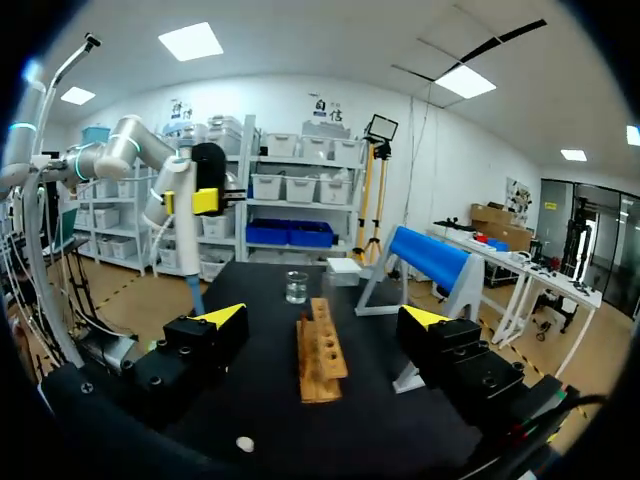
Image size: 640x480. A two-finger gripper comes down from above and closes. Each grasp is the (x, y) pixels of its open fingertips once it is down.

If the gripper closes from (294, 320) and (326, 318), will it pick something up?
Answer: No

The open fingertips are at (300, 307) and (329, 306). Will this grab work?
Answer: No

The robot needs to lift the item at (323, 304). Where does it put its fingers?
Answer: [[306, 338], [339, 336]]

